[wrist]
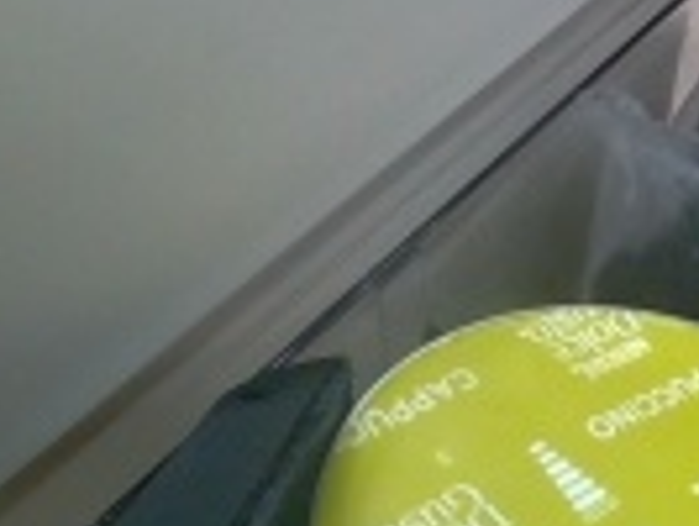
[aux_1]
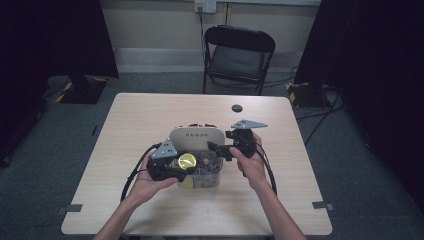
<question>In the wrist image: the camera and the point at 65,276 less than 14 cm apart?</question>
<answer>Yes.</answer>
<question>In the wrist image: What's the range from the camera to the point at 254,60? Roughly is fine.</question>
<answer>10 cm.</answer>
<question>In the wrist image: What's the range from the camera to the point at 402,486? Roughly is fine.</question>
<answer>8 cm.</answer>
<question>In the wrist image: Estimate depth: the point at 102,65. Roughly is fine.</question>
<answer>9 cm.</answer>
